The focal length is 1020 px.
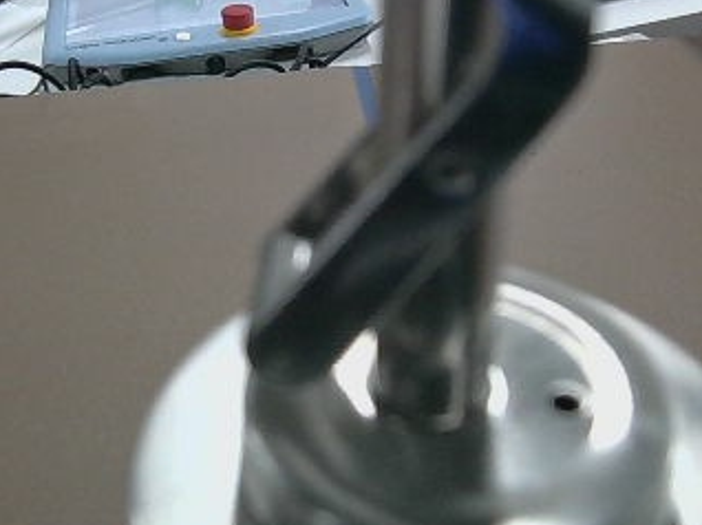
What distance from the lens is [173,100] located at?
0.61m

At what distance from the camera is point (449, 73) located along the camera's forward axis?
0.388 feet

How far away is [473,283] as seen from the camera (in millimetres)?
137

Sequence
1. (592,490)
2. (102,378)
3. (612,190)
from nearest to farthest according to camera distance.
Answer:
(592,490) → (102,378) → (612,190)

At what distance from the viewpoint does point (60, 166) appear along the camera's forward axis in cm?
53.8

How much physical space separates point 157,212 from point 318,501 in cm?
36.7

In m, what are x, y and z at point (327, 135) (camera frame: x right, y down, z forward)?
(-0.013, -0.070, 0.560)

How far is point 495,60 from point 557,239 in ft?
1.17

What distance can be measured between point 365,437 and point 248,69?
75.1cm

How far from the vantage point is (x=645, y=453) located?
14.8 centimetres

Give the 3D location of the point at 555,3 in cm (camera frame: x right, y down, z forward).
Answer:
(2.2, -2.8, 11.1)

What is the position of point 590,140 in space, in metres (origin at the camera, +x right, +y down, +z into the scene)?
(0.127, -0.065, 0.543)

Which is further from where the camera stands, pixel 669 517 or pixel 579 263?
pixel 579 263

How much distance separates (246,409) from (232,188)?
0.36 metres

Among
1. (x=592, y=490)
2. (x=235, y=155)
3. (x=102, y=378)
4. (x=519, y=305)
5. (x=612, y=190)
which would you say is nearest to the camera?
(x=592, y=490)

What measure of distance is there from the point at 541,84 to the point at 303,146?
0.44 m

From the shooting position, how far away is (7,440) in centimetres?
36.5

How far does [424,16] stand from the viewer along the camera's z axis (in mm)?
117

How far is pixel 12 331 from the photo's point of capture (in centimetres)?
41.8

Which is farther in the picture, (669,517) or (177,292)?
(177,292)

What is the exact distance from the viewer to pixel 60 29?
0.92 m

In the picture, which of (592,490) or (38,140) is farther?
(38,140)

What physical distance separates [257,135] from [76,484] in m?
0.26
